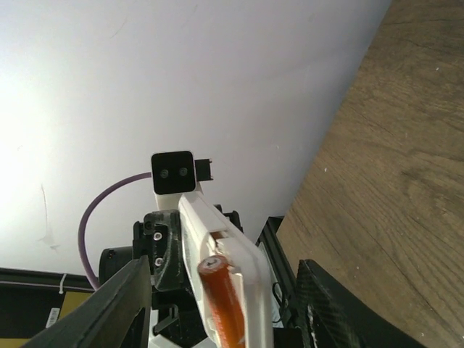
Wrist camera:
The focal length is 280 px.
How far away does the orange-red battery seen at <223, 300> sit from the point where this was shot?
9.1 cm
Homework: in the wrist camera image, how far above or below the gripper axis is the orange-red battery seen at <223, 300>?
down by 0.4 cm
